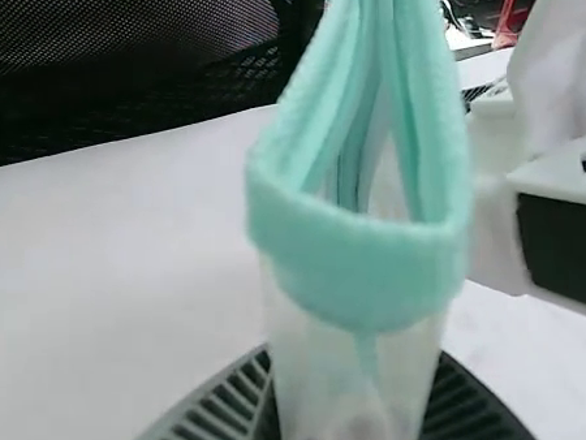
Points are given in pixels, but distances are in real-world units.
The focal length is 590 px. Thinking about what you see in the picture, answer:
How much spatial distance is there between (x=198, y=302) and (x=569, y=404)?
0.605 ft

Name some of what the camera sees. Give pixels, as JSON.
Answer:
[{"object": "teal band", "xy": [360, 259]}]

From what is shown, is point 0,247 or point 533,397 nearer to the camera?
point 533,397

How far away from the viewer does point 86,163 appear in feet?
1.31

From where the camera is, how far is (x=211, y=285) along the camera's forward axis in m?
0.32

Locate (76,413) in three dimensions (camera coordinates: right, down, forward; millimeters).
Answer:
(-99, 89, 278)

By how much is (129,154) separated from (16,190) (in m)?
0.07

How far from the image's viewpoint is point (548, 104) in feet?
0.40

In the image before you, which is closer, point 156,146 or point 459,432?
point 459,432

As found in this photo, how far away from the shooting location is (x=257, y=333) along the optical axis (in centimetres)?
29.2

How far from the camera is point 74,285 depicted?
329mm

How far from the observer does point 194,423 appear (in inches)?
3.93

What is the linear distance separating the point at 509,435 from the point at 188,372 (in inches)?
8.36

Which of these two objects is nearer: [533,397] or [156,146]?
[533,397]

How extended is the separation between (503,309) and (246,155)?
0.618 ft

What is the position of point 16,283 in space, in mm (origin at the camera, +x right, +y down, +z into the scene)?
(-151, 35, 336)

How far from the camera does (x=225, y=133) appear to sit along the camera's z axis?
0.40m

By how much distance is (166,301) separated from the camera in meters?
0.31
